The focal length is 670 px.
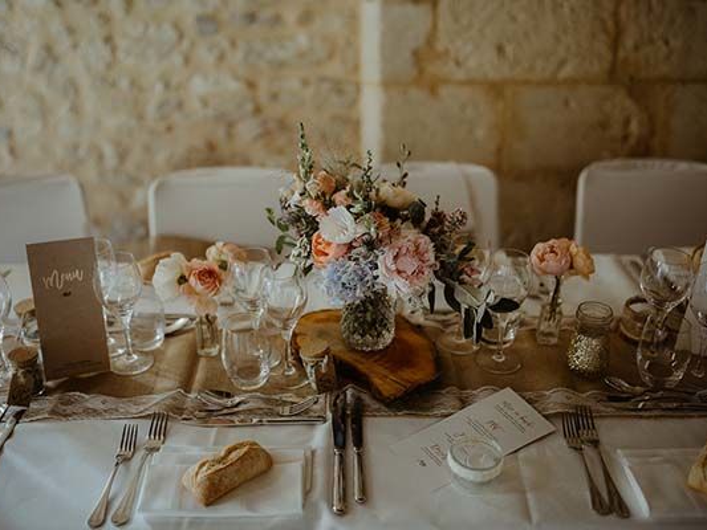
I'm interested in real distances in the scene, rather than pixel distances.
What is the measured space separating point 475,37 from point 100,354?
1814 mm

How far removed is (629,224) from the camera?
211 centimetres

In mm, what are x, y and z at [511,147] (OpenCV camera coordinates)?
(619, -461, 2640)

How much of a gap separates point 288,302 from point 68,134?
6.35 feet

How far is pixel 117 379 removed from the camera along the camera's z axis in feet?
4.13

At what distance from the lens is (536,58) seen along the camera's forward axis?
2.49 meters

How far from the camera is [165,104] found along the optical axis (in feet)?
9.00

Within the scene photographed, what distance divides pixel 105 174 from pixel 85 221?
36.9 inches

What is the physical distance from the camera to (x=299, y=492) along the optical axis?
0.99m

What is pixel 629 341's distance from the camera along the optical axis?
141 cm

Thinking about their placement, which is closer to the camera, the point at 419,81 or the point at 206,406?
the point at 206,406

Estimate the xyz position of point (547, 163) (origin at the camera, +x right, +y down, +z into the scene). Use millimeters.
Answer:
(771, -404, 2683)

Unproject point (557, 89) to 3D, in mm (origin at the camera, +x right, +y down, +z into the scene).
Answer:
(768, -661, 2534)

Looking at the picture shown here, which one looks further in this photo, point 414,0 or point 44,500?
point 414,0

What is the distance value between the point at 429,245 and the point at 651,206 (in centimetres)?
127

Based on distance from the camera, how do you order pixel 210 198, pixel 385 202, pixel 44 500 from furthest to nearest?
1. pixel 210 198
2. pixel 385 202
3. pixel 44 500

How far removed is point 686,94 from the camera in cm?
258

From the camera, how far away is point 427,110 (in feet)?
8.38

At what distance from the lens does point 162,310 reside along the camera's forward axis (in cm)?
144

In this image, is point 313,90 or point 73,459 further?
point 313,90

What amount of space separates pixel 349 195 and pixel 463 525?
0.56 metres

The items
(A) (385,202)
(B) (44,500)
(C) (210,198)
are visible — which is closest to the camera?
(B) (44,500)

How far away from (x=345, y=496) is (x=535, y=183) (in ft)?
6.60
